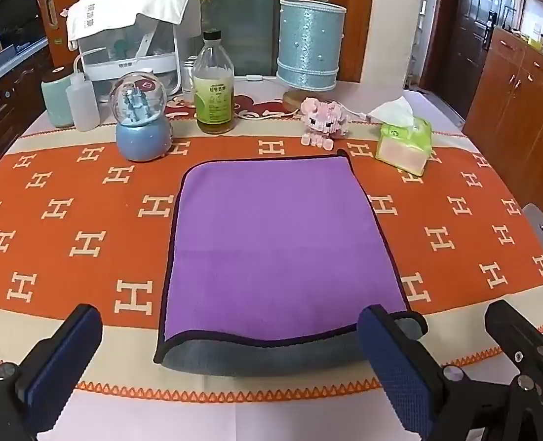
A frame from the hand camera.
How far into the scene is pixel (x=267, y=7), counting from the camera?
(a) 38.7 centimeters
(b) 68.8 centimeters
(b)
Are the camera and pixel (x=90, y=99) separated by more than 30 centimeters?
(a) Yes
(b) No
(a)
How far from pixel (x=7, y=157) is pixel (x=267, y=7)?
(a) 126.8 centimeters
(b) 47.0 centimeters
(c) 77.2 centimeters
(c)
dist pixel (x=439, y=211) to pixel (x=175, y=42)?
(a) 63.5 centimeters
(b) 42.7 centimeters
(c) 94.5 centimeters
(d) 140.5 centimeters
(a)
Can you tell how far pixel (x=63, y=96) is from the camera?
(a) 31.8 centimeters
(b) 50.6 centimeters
(b)
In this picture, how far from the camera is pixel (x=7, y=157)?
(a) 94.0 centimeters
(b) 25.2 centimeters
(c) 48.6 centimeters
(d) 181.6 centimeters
(c)
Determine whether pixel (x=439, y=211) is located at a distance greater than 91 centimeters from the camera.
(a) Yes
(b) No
(b)
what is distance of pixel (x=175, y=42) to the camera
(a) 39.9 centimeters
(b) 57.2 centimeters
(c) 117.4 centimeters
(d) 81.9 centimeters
(b)
